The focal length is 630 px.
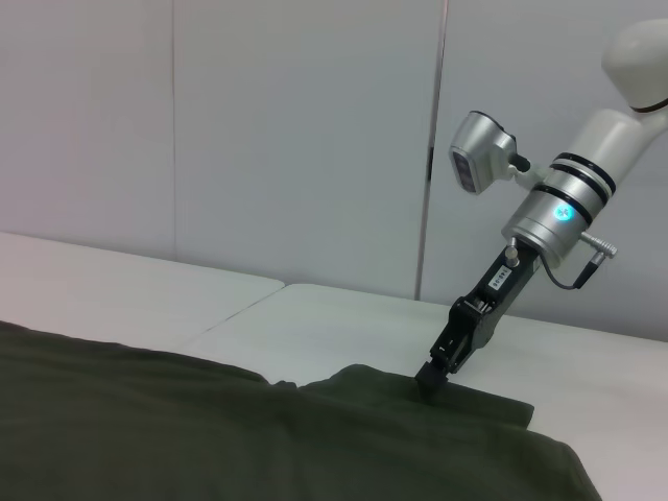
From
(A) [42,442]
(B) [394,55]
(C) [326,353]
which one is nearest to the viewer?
(A) [42,442]

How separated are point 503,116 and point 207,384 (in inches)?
18.14

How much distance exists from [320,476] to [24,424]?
0.225 metres

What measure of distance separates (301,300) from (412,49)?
0.337 meters

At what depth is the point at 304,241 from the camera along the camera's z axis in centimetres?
88.0

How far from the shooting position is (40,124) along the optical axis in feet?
3.247

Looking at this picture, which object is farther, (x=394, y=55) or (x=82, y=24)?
(x=82, y=24)

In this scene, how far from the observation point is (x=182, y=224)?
948 mm

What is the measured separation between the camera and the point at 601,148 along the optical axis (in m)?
0.519

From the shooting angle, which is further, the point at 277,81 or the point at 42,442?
the point at 277,81

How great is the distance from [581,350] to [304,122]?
1.440 feet

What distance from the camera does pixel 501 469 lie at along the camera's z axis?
43.9cm

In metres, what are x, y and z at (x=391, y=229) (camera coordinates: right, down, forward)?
(0.084, -0.032, 0.827)

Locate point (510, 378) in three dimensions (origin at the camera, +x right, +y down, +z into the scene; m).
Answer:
(0.173, 0.117, 0.602)

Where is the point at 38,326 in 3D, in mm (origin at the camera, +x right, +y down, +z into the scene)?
(-302, 76, 672)

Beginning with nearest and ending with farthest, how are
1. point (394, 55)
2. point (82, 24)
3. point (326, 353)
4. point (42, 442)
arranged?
point (42, 442)
point (326, 353)
point (394, 55)
point (82, 24)

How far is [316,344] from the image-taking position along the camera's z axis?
65.7 cm

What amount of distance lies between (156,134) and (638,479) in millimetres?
747

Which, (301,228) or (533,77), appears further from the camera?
(301,228)

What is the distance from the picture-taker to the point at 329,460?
0.441 meters

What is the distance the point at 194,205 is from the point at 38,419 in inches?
19.39

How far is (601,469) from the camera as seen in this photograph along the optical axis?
455mm

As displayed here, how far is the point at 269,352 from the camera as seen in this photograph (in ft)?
2.073
